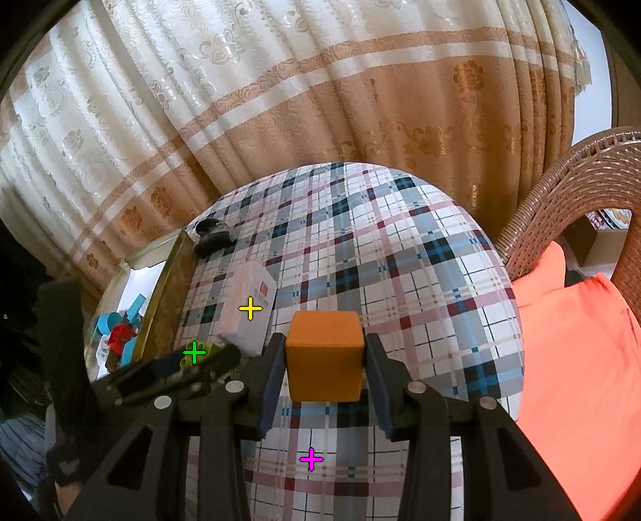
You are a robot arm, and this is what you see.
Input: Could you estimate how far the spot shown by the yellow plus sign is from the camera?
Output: About 0.192 metres.
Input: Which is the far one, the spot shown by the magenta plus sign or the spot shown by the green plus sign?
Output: The spot shown by the green plus sign.
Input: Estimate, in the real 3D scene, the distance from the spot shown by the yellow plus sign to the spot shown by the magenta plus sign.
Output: About 0.124 metres.
